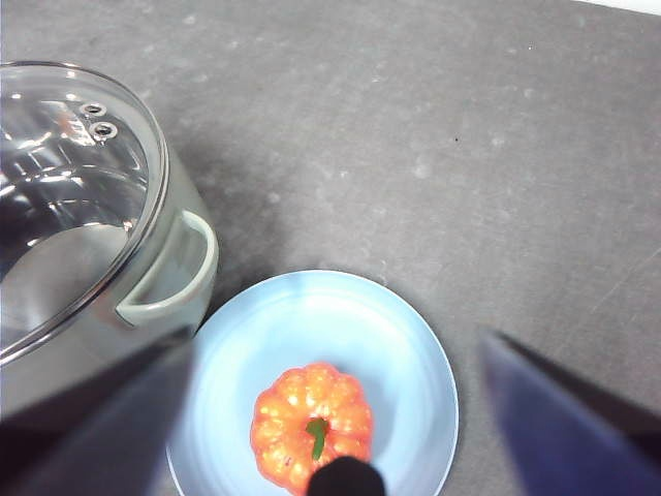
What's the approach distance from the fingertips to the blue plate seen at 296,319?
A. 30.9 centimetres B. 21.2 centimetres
B

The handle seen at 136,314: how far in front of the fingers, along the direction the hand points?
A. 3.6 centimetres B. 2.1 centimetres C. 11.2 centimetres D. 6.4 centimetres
C

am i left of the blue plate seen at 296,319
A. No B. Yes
A

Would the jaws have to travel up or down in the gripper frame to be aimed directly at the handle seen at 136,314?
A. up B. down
B

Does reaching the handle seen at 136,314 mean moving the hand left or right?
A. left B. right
A

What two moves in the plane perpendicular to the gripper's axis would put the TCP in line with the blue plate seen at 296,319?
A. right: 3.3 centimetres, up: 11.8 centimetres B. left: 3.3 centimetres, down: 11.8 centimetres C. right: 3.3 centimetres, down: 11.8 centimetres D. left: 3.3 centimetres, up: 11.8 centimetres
B

